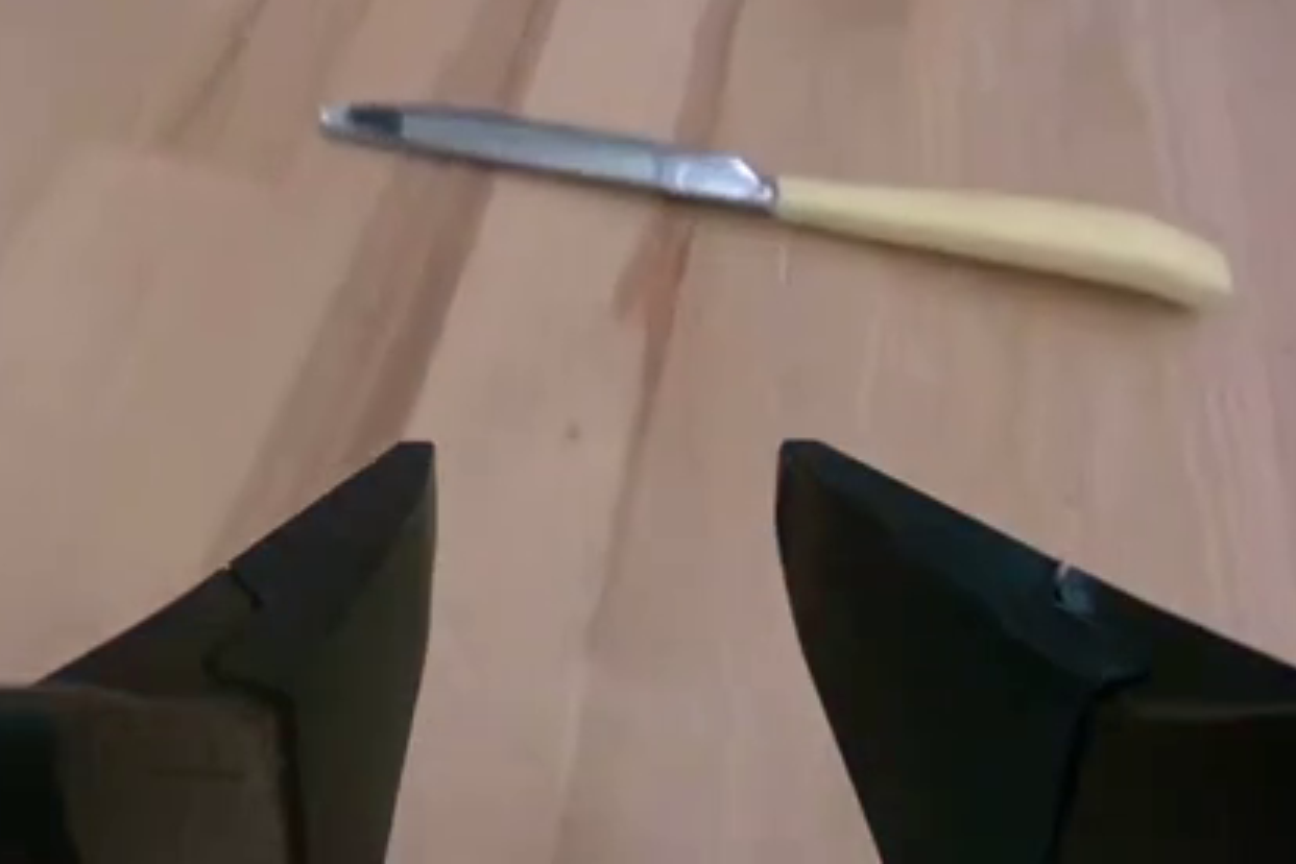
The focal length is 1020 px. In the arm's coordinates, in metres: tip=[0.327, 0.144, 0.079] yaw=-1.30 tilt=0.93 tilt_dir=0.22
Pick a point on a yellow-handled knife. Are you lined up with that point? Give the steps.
Yellow-handled knife: at (1075, 239)
Spot straight below the gripper: (531, 664)
Gap right in the picture: about 0.129 m
Gap up in the picture: about 0.098 m
Picture right, in the arm's axes = (cos(yaw), sin(yaw)) = (cos(-1.30), sin(-1.30)) = (0.267, -0.964)
Picture up, in the arm's axes = (-sin(yaw), cos(yaw)) = (0.964, 0.267)
Move = gap right * picture right + gap up * picture up = 0.129 * (0.267, -0.964) + 0.098 * (0.964, 0.267) = (0.129, -0.098) m
Goal = tip + move = (0.327, 0.144) + (0.129, -0.098) = (0.456, 0.046) m
Distance to move = sqrt(0.129^2 + (-0.098)^2) = 0.162 m
Lined up (within 0.02 m)? 0.162 >= 0.02, so no
